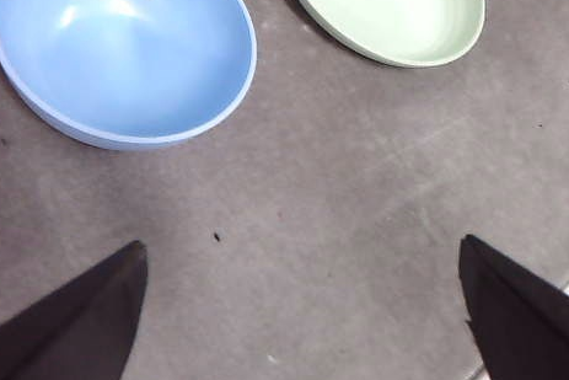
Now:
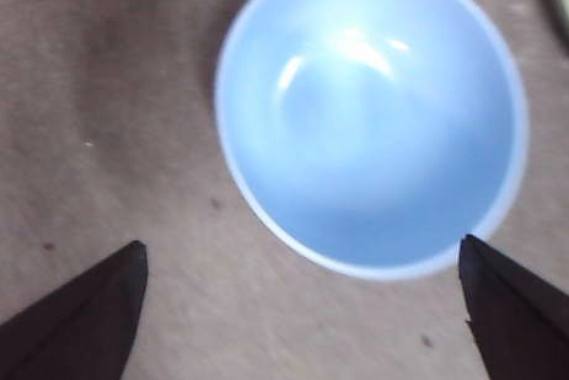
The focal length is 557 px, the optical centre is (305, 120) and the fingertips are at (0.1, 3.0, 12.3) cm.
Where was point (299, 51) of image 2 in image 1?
[69, 4]
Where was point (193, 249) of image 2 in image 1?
out of view
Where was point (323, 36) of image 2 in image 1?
out of view
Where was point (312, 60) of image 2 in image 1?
[83, 15]
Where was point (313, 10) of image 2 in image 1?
out of view
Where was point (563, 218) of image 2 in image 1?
[318, 135]
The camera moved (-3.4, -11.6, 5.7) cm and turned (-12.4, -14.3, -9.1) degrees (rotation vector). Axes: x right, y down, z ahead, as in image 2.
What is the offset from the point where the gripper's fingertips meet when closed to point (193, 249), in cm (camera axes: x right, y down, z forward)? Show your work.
In image 1: out of view, so can't triangulate
Depth ~ 25.9 cm
Right of the camera = (x - centre x) * depth / focal length = (193 - 305) * 25.9 / 557 = -5.2 cm
Down from the camera = (y - centre y) * depth / focal length = (249 - 120) * 25.9 / 557 = 6.0 cm
Offset = (right, down, depth) - fingertips = (-5.2, 6.0, 25.9) - (0.1, 3.0, 12.3) = (-5.3, 3.0, 13.6) cm
Between the fingers? no
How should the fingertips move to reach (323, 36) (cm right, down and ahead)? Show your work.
In image 1: out of view, so can't triangulate
Depth ~ 27.2 cm
Right of the camera = (x - centre x) * depth / focal length = (323 - 305) * 27.2 / 557 = 0.9 cm
Down from the camera = (y - centre y) * depth / focal length = (36 - 120) * 27.2 / 557 = -4.1 cm
Offset = (right, down, depth) - fingertips = (0.9, -4.1, 27.2) - (0.1, 3.0, 12.3) = (0.8, -7.1, 14.9) cm
Between the fingers? no
